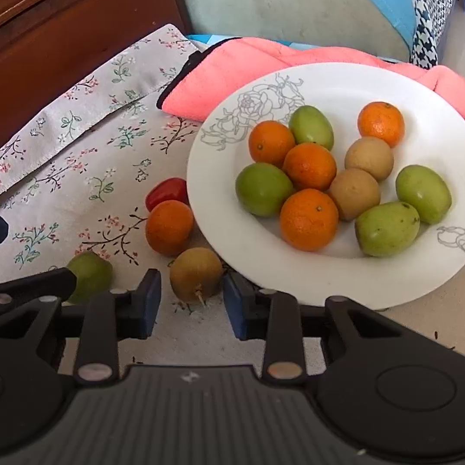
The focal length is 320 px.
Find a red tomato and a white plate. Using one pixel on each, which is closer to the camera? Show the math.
Red tomato: at (173, 188), depth ≈ 20.7 cm
White plate: at (440, 141), depth ≈ 16.7 cm
Comparison: 16.7 < 20.7
Closer: white plate
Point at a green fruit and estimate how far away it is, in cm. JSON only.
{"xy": [421, 186], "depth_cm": 13.8}
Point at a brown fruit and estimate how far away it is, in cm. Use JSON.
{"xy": [353, 190], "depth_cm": 15.1}
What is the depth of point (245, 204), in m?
0.179
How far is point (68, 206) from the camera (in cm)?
25.3
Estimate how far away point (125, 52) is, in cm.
36.0
